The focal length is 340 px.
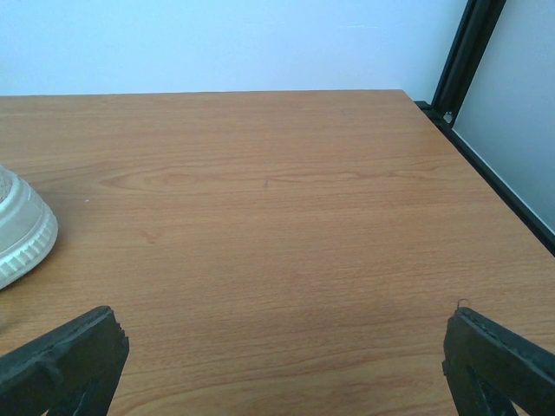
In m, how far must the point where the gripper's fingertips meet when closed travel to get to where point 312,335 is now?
0.111

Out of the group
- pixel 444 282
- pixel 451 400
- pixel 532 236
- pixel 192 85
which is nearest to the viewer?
pixel 451 400

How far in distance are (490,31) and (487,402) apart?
1.603 feet

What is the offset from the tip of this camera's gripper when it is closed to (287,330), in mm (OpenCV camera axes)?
(5, 38, 104)

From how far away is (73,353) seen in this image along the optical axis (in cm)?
7.2

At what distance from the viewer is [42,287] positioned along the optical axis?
21.6 cm

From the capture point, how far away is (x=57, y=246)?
242mm

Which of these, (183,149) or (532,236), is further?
(183,149)

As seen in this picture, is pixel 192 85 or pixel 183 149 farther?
pixel 192 85

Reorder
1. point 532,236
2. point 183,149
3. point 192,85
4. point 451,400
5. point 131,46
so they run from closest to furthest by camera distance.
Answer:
point 451,400 < point 532,236 < point 183,149 < point 131,46 < point 192,85

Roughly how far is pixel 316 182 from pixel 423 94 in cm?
29.5

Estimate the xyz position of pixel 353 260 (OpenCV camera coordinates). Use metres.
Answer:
(0.053, 0.038, 0.241)

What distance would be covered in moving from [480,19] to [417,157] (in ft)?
0.736

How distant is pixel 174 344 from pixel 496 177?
1.295ft

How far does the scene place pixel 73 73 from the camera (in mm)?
419

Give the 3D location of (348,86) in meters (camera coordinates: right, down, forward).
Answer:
(0.098, -0.169, 0.473)

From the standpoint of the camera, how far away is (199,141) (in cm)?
35.6

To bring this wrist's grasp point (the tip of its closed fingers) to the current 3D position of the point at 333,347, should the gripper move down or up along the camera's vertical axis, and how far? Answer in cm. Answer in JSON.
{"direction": "down", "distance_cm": 4.6}

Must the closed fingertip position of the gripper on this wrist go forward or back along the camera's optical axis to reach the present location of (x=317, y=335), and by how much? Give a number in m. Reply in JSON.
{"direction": "forward", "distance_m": 0.102}

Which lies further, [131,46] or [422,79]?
[422,79]

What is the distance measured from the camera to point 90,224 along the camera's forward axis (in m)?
0.260

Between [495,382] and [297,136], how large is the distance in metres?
0.322

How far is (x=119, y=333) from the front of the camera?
0.092 m

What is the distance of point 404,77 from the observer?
474mm

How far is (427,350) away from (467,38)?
0.417m

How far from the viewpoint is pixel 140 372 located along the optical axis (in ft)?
0.586

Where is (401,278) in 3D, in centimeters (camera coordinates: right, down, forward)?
(8.4, 4.8, 23.0)
